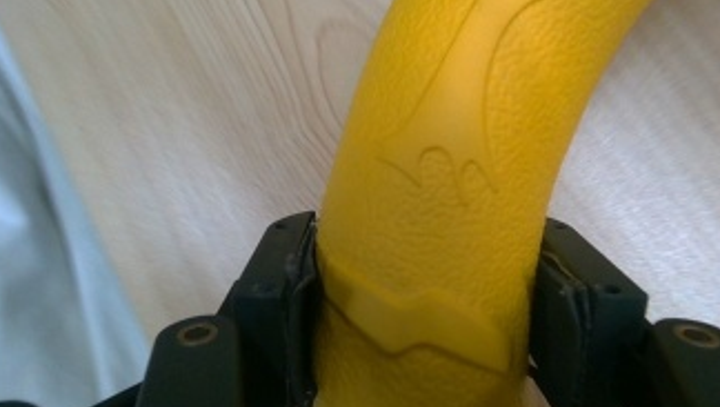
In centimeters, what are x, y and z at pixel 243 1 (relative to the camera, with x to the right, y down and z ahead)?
(-3.6, -6.3, 15.4)

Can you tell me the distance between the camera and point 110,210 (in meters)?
0.164

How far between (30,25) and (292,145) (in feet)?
0.360

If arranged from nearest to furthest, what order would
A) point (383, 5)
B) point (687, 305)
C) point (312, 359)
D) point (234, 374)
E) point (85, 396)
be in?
point (234, 374)
point (312, 359)
point (687, 305)
point (383, 5)
point (85, 396)

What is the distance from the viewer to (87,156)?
16.7cm

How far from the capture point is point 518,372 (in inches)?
3.02

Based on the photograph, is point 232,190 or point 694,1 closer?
point 694,1

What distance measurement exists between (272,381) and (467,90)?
5.2 cm

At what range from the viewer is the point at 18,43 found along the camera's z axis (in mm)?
176

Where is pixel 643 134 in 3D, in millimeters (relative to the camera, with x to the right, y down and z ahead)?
(72, -18, 121)

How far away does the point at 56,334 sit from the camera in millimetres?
208

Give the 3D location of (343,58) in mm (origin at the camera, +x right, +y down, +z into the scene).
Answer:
(-5, -43, 144)

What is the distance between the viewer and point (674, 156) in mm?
119

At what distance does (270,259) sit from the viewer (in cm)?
8.3

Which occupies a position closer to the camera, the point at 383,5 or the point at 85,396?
the point at 383,5

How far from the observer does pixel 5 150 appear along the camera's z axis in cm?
22.8

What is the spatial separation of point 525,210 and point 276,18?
0.360ft

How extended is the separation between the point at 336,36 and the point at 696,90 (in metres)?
0.097

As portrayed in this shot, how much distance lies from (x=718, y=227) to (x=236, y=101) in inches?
5.41

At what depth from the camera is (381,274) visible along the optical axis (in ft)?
0.240

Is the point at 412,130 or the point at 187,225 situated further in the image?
the point at 187,225

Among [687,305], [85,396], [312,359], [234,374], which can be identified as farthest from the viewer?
[85,396]
